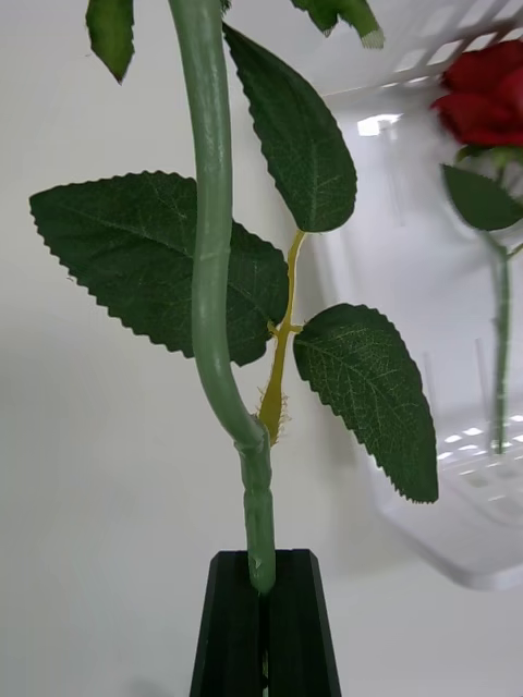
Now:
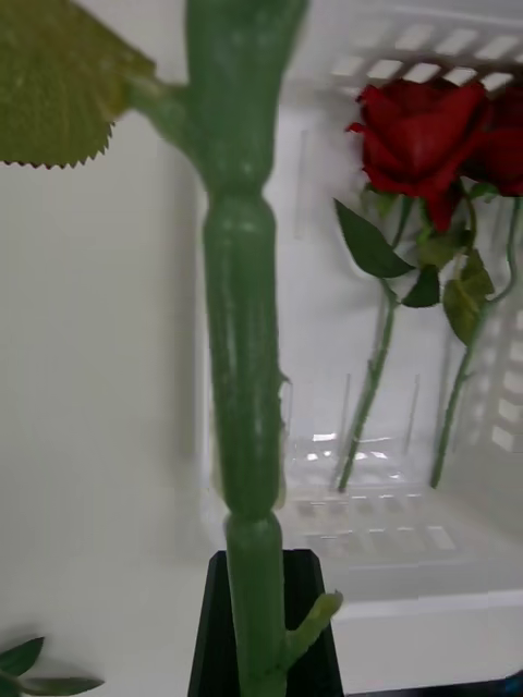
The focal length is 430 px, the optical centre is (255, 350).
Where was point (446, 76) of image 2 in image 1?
[504, 39]
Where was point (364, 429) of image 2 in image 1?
[507, 384]
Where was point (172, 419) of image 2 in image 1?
[323, 423]
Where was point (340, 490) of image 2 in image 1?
[500, 453]
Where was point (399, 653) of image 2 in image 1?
out of view
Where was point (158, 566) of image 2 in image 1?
[339, 577]
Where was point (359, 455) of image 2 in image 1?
[508, 412]
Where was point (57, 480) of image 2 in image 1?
[229, 509]
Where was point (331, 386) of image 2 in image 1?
[464, 352]
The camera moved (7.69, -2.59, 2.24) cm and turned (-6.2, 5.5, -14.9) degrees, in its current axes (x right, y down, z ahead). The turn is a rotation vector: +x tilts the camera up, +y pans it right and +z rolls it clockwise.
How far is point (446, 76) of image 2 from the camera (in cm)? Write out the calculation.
Same point in image 1: (504, 39)
Lens distortion: small
Corrected for the turn = (504, 39) rotated by (6.2, -5.5, 14.9) degrees = (546, 58)
Disparity in x = 546 - 446 = 100 px
Pixels from centre = 546 - 255 = 291 px
Depth = (focal length * move right - pixels from centre * move ahead) / disparity = (430 * 7.69 - 291 * 2.24) / 100 = (3306.7 - 651.84) / 100 = 2654.86 / 100 = 26.5 cm
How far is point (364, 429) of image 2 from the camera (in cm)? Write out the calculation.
Same point in image 1: (507, 384)
Lens distortion: small
Corrected for the turn = (507, 384) rotated by (6.2, -5.5, 14.9) degrees = (442, 392)
Disparity in x = 442 - 364 = 78 px
Pixels from centre = 442 - 255 = 187 px
Depth = (focal length * move right - pixels from centre * move ahead) / disparity = (430 * 7.69 - 187 * 2.24) / 78 = (3306.7 - 418.88) / 78 = 2887.82 / 78 = 37.0 cm
